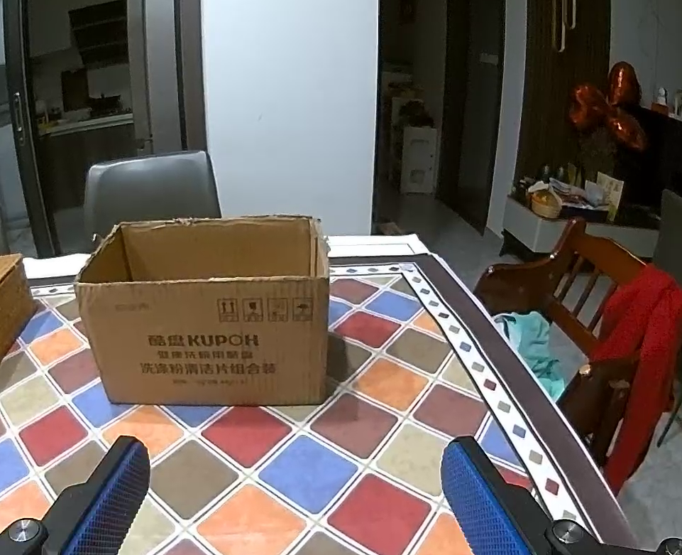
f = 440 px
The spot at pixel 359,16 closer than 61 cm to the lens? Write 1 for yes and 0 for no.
0
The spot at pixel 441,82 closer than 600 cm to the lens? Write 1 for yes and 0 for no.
1
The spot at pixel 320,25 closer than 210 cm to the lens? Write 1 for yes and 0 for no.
1
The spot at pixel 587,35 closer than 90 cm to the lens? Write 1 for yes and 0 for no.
0
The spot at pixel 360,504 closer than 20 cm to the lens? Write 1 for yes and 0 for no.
0
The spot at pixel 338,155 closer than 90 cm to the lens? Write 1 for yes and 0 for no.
0
